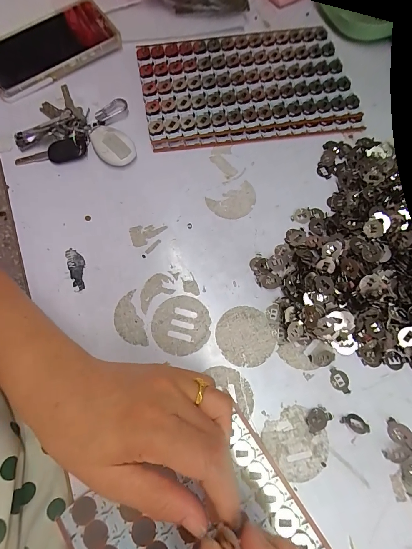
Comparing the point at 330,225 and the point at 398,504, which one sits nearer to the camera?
the point at 398,504

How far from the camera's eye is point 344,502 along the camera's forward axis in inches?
9.05

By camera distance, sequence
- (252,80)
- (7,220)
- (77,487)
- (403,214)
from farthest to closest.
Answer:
(7,220) → (252,80) → (403,214) → (77,487)

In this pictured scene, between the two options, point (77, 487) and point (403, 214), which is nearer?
point (77, 487)

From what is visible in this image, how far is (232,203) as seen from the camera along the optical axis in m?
0.315

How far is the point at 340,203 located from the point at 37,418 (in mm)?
325

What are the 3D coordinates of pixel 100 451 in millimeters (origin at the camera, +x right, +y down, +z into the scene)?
(-57, 95, 158)

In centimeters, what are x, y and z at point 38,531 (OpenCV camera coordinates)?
(-13.6, 20.8, 23.9)

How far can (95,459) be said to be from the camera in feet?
0.524

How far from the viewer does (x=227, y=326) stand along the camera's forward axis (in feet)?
0.895

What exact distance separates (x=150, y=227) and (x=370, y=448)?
278mm

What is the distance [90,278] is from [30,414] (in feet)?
0.438

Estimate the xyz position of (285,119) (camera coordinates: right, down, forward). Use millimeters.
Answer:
(90, -177, 338)

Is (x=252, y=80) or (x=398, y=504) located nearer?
(x=398, y=504)

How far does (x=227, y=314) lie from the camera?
27.7 cm

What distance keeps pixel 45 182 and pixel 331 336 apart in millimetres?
333

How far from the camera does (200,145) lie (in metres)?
0.334

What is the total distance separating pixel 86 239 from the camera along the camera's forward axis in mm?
301

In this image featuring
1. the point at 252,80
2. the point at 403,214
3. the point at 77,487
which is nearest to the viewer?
the point at 77,487

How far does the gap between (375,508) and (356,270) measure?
0.618 feet

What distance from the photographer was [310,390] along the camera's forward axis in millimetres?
256

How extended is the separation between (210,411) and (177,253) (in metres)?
0.154

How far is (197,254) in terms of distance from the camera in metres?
0.295
